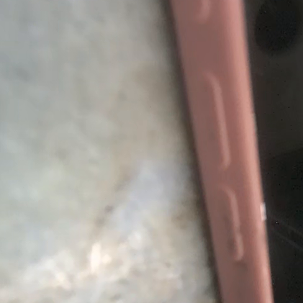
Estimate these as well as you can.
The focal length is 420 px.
Quick one: depth of the pink phone case at pixel (211, 120)? Round it.
6 cm
Depth to the surface at (130, 1), please. Round it.
6 cm
Depth estimate for the surface at (152, 274), please. Round it.
6 cm
So how far away from us is the surface at (131, 19) in this picture? Round it.
6 cm
